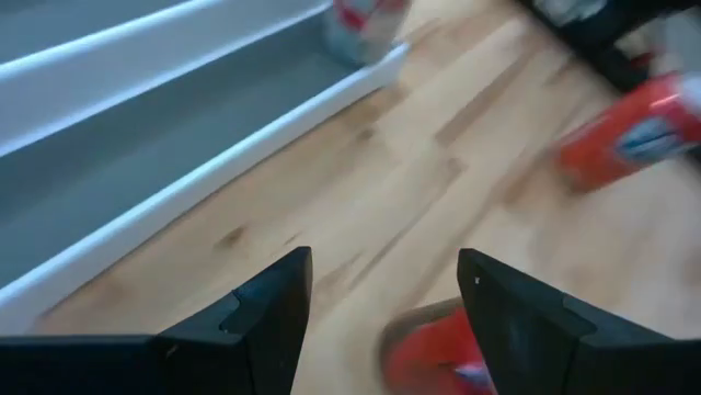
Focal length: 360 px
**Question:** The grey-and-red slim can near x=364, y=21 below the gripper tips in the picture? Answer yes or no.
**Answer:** no

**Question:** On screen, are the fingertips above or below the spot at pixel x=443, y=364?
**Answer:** above

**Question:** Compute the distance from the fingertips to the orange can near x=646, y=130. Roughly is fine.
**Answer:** around 301 mm

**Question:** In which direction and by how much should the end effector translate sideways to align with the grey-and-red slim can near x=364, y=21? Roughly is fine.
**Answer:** 3 mm to the left

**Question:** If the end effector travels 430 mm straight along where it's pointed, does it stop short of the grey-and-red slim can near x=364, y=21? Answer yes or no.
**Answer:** no

